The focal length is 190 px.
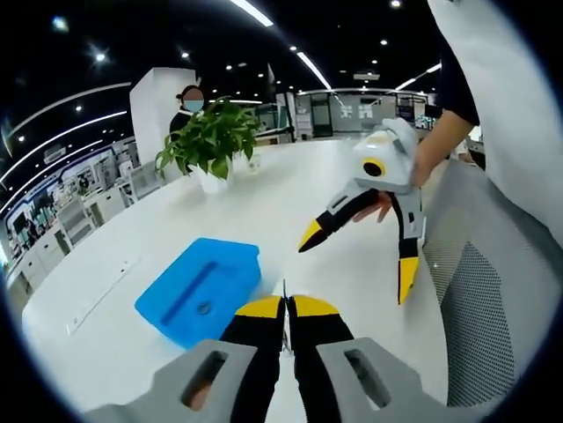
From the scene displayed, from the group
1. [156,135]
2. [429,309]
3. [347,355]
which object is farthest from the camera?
[156,135]

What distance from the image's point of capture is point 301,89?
4964 mm

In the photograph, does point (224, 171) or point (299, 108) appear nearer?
point (224, 171)

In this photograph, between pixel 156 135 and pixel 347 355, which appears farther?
pixel 156 135

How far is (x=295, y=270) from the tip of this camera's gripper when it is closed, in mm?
163

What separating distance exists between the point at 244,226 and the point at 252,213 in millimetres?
62

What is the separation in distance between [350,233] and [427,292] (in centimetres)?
18.3

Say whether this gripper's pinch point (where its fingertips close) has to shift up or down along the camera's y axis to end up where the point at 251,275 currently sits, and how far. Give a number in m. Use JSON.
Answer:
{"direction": "down", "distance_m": 0.028}

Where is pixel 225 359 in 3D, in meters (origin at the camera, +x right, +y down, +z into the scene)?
(-0.020, 0.050, 0.045)

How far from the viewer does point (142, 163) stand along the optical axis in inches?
109.69

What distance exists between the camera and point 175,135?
57.1 centimetres

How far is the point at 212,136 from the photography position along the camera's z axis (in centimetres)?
48.0

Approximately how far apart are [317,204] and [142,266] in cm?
45.0

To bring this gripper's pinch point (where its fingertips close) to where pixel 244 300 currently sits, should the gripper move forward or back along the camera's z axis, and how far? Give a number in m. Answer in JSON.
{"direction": "forward", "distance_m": 0.107}

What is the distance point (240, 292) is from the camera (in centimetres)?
21.6

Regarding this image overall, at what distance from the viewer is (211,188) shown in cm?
65.8

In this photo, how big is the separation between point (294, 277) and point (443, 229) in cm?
28.2

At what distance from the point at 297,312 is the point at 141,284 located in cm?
34.6

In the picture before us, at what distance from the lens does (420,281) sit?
0.200 meters

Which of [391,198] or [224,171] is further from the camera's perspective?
[224,171]

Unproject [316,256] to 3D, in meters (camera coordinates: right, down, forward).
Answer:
(0.050, 0.073, 0.294)

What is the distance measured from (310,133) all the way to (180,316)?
598.2cm

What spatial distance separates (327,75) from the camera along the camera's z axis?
14.974ft

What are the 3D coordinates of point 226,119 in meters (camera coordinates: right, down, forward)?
(-0.193, -0.303, 0.536)

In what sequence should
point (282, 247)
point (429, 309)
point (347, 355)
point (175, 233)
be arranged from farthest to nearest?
1. point (175, 233)
2. point (282, 247)
3. point (429, 309)
4. point (347, 355)

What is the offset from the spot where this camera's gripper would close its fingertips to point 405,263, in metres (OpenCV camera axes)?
(0.125, -0.004, 0.047)

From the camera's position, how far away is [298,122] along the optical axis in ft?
17.760
